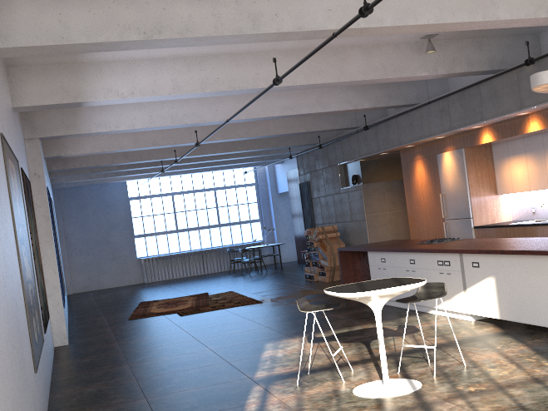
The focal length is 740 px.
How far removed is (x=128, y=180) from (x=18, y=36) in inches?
688

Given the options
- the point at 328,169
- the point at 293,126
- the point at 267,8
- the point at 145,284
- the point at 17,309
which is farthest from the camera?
the point at 145,284

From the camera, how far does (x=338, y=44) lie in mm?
10525

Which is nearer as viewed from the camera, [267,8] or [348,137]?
[267,8]

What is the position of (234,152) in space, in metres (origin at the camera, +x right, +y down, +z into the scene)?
(-1.02, -1.37, 19.27)

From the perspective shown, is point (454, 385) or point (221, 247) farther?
point (221, 247)

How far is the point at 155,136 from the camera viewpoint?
51.4 ft

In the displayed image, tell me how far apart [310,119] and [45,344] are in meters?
9.14

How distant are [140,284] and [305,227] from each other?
7.52m

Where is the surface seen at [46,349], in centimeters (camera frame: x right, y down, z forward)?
(-283, 179, 915)

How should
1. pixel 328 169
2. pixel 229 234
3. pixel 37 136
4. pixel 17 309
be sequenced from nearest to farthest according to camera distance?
pixel 17 309, pixel 37 136, pixel 328 169, pixel 229 234

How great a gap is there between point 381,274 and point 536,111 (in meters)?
3.44

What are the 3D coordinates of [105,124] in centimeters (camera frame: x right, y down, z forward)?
(-285, -136, 1257)

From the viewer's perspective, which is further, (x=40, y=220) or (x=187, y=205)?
(x=187, y=205)

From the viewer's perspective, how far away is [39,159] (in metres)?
12.3

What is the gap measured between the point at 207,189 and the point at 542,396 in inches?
840

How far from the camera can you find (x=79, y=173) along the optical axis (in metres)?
19.7

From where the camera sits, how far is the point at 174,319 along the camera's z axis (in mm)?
13927

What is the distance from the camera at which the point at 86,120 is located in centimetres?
1249

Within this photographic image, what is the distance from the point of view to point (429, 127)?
13.1 metres

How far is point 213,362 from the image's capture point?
8.96 m

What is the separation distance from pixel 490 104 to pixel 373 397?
251 inches

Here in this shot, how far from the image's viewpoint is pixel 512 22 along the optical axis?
8.23 m
